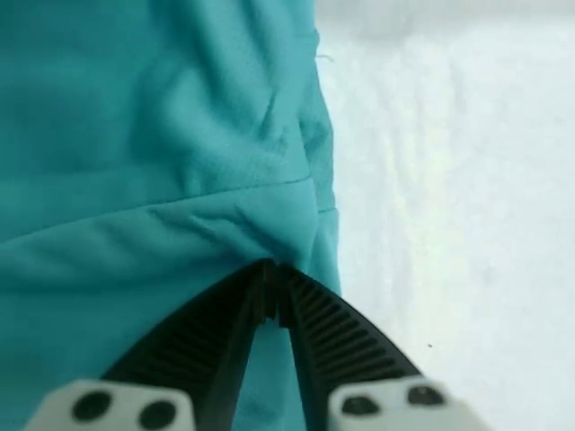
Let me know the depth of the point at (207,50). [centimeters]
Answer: ~11.0 centimetres
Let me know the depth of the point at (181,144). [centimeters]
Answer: ~11.2 centimetres
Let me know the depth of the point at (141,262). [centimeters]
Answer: ~12.0 centimetres
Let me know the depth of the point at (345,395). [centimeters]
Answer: ~7.5 centimetres
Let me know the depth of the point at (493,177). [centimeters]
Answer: ~12.4 centimetres
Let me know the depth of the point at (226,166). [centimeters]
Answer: ~11.4 centimetres
